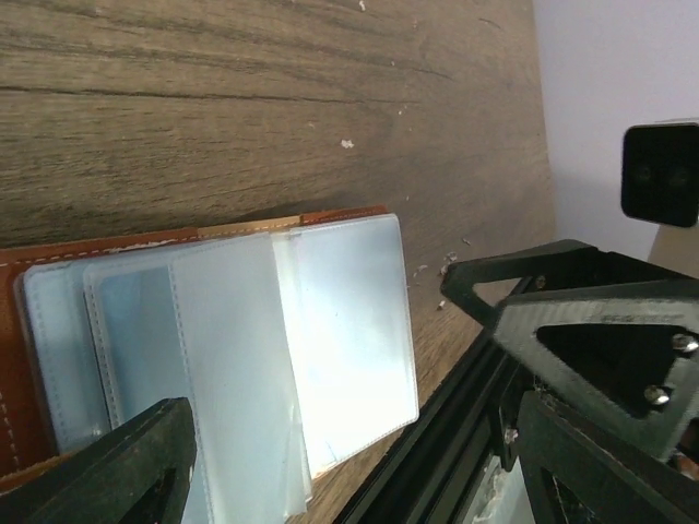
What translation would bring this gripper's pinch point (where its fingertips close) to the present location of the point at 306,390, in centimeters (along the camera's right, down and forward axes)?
(-1.8, 1.1, 6.3)

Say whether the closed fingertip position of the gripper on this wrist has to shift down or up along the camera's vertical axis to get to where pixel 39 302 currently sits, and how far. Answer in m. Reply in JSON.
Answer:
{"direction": "up", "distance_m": 0.027}

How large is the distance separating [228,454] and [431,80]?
257mm

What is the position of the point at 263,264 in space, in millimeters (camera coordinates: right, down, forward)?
(-30, 0, 143)

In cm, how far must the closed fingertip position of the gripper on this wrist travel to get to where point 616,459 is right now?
5.1

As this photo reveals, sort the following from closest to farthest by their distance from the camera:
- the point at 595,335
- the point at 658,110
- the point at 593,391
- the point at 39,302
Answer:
1. the point at 39,302
2. the point at 593,391
3. the point at 595,335
4. the point at 658,110

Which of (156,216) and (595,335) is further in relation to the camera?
(595,335)

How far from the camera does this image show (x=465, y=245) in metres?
0.323

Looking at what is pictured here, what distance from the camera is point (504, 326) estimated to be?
14.8cm

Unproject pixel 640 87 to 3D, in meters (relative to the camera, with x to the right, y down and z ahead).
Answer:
(0.374, -0.232, 0.551)

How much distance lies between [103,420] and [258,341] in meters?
0.050

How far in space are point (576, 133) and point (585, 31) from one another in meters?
0.132

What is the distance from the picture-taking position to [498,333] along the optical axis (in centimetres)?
14.9

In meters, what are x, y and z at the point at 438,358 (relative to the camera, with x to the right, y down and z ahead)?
(0.055, 0.060, 0.278)

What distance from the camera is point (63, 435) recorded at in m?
0.094

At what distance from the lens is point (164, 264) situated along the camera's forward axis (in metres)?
0.112

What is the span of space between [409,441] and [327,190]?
0.498ft

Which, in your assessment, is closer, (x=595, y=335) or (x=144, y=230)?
(x=144, y=230)

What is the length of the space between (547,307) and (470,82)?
0.852ft

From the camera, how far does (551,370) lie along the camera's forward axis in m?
0.150

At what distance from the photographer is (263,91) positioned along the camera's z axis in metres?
0.162

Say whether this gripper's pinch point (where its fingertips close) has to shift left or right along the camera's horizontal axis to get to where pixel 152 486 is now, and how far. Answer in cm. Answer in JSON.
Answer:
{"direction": "left", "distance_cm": 3.9}

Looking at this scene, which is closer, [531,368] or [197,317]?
[197,317]

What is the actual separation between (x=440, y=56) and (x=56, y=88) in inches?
10.19

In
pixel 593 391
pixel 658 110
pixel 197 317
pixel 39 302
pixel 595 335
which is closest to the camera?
pixel 39 302

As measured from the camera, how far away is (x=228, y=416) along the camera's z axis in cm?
12.6

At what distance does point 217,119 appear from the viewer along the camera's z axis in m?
0.144
